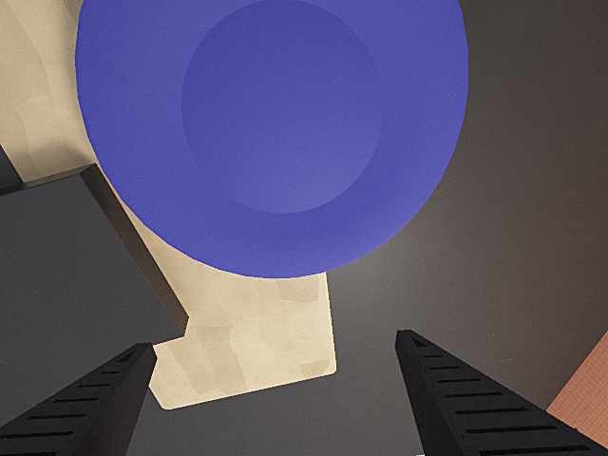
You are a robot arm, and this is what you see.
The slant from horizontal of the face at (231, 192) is 1°.
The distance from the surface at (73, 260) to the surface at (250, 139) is 6.5 inches.
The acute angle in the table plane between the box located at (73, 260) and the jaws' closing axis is 78°.
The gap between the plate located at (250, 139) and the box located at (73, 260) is 0.6 inches.
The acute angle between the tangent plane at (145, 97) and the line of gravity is 68°.
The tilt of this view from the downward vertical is 30°.
